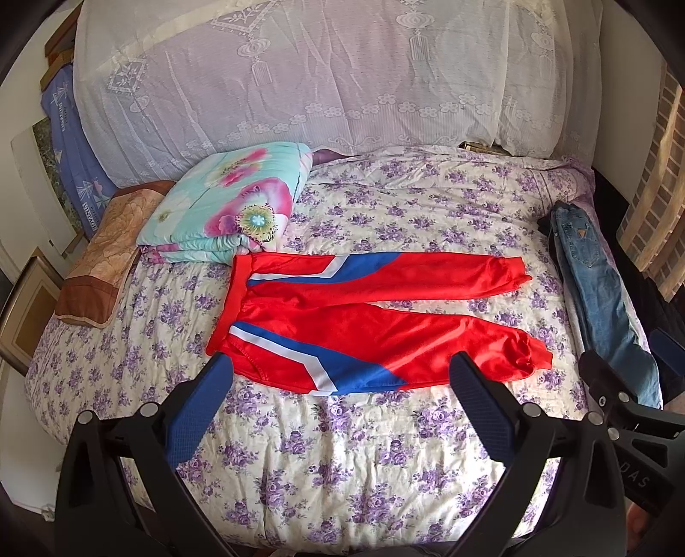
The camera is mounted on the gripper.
Q1. Point to the folded flowered quilt.
A1. [231, 201]

Q2. Depth comparison between point [424, 344] and point [267, 83]: which is farther? Use a full sentence.
A2. Of the two, point [424, 344] and point [267, 83], the farther is point [267, 83].

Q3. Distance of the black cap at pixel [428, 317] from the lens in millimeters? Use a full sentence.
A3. I can't tell, because I don't see any black cap.

Q4. Point to a bed, then give the depth in millimeters.
A4. [342, 462], 322 millimeters

Q5. What's the range from the camera to point [433, 381] in millimeters? Use a full sentence.
A5. Seen from the camera, point [433, 381] lies at a depth of 389 millimeters.

